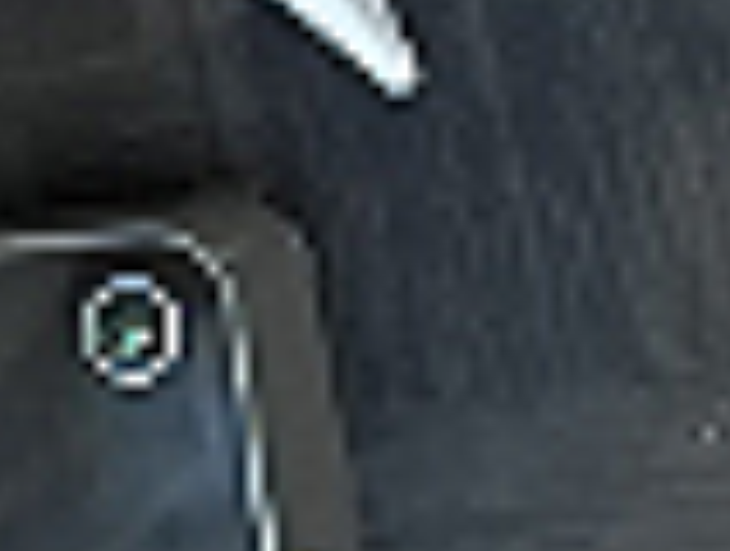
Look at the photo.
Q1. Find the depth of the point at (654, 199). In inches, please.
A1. 34.3

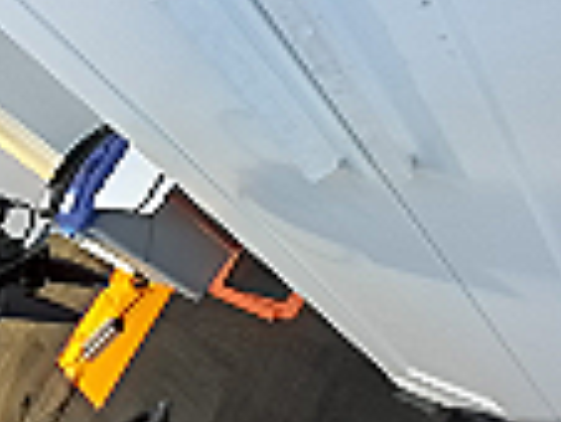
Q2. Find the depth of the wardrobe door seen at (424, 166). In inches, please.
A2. 13.9

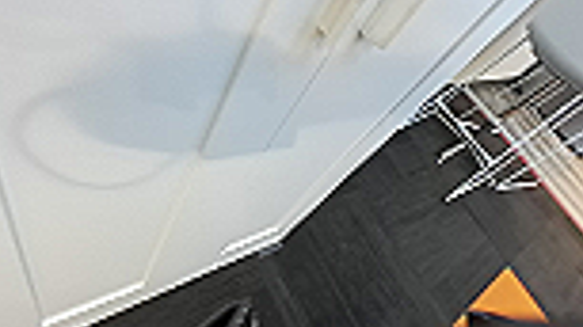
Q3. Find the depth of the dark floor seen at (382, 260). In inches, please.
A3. 53.3

